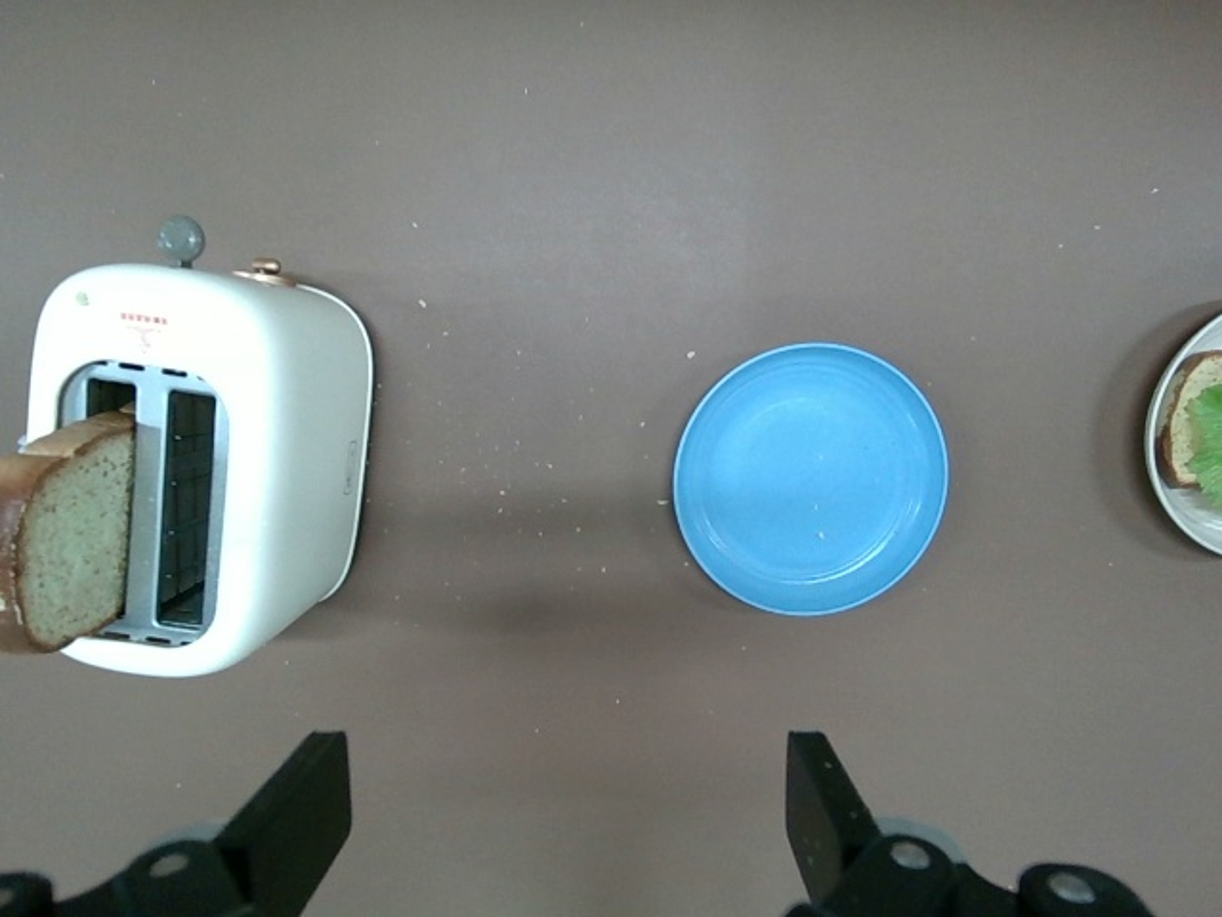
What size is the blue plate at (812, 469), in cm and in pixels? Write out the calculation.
Actual size: about 19.8 cm
Edge pixels: (674, 479), (948, 479)
Apparent size = 948 - 674 = 274 px
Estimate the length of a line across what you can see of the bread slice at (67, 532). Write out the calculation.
Actual size: about 10.6 cm
Edge pixels: (67, 426), (67, 642)
Apparent size = 642 - 426 = 216 px
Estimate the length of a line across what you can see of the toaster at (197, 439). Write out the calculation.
Actual size: about 21.6 cm
Edge pixels: (180, 675), (209, 273)
Apparent size = sqrt((209 - 180)^2 + (675 - 273)^2) = 403 px
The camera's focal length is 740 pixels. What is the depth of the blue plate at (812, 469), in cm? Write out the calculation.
Depth = focal length * actual size / apparent size = 740 * 19.8 / 274 = 53.5 cm
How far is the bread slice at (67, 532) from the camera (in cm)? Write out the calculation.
Depth = focal length * actual size / apparent size = 740 * 10.6 / 216 = 36.3 cm
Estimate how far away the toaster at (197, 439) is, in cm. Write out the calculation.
Depth = focal length * actual size / apparent size = 740 * 21.6 / 403 = 39.7 cm
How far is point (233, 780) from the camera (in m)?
0.58
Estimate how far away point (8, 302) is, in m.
0.53
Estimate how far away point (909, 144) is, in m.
0.52
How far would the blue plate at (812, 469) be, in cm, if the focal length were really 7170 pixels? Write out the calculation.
Depth = focal length * actual size / apparent size = 7170 * 19.8 / 274 = 518.1 cm
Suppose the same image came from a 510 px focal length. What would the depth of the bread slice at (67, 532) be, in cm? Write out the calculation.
Depth = focal length * actual size / apparent size = 510 * 10.6 / 216 = 25.0 cm
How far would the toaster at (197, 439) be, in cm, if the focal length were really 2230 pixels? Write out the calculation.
Depth = focal length * actual size / apparent size = 2230 * 21.6 / 403 = 119.5 cm
